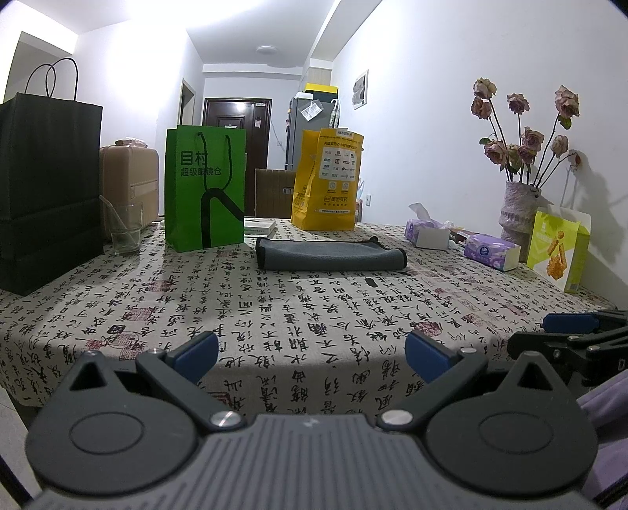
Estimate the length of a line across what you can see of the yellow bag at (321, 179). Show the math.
Real span: about 19.2 cm
Endpoints: (295, 177), (357, 183)
Span in the image = sqrt((357 - 295)^2 + (183 - 177)^2) = 62 px
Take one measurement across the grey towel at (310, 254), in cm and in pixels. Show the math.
Real span: about 29.3 cm
Endpoints: (256, 255), (405, 253)
Span in the image = sqrt((405 - 256)^2 + (255 - 253)^2) = 149 px
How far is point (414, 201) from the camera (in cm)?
160.0
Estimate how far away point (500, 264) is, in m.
0.624
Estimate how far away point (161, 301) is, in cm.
36.6
